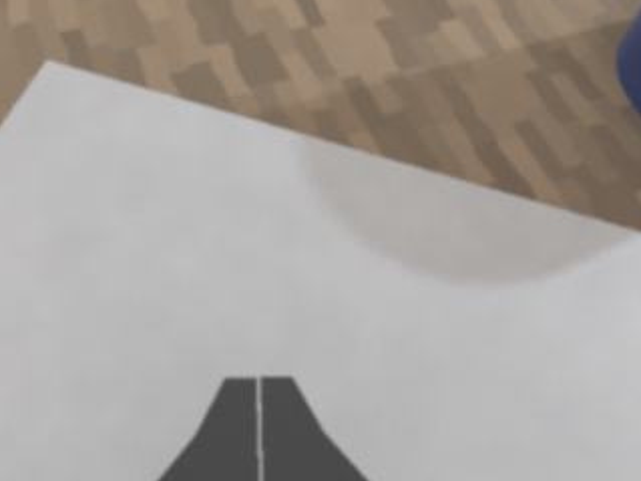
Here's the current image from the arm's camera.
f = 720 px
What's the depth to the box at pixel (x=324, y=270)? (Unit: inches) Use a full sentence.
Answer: The range from the camera to the box at pixel (x=324, y=270) is 8.0 inches.
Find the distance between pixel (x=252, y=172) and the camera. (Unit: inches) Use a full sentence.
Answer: The camera sees pixel (x=252, y=172) at a depth of 8.6 inches.
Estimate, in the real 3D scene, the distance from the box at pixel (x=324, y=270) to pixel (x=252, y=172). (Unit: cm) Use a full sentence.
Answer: The distance from the box at pixel (x=324, y=270) to pixel (x=252, y=172) is 4.0 centimetres.
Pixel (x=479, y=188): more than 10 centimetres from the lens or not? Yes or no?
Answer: yes
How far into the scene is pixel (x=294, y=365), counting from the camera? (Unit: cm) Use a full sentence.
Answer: The distance between the lens and pixel (x=294, y=365) is 18.7 centimetres.
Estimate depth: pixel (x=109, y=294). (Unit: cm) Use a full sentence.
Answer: The depth of pixel (x=109, y=294) is 19.2 centimetres.
